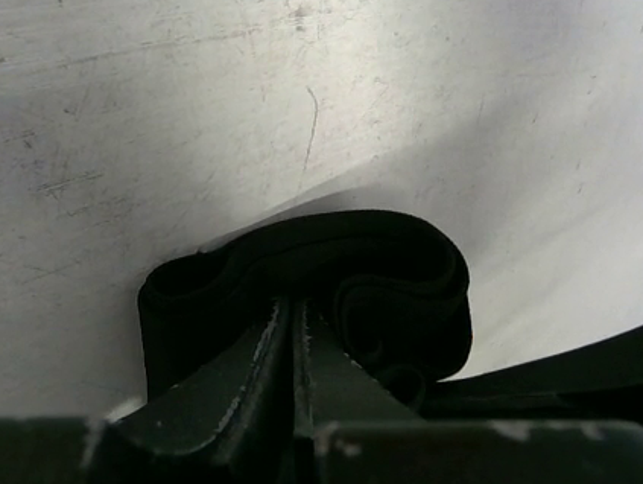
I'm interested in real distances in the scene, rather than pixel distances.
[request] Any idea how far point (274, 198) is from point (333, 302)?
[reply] about 28 millimetres
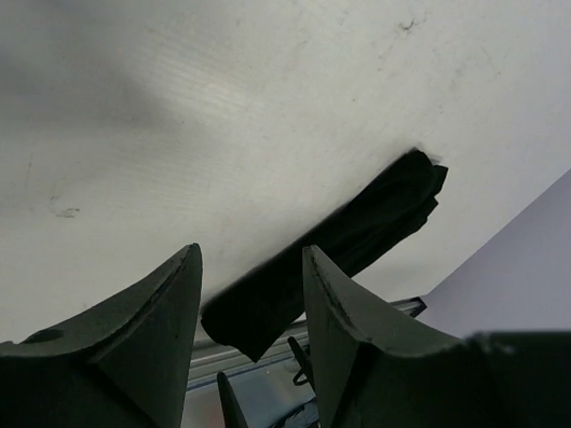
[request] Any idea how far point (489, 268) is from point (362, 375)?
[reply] about 921 millimetres
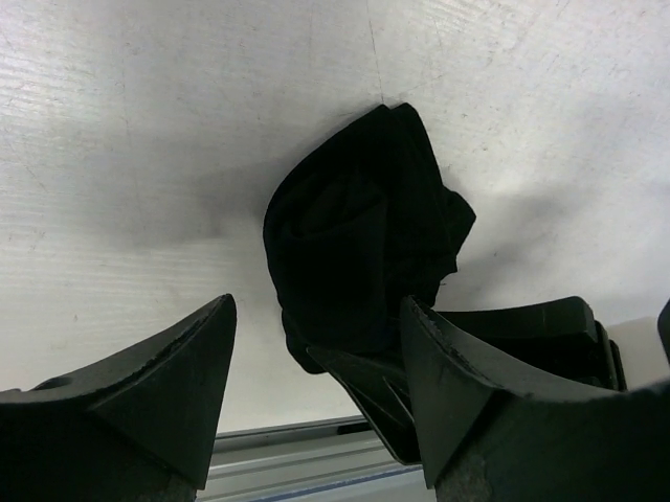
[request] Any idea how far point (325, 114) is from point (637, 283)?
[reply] about 311 millimetres
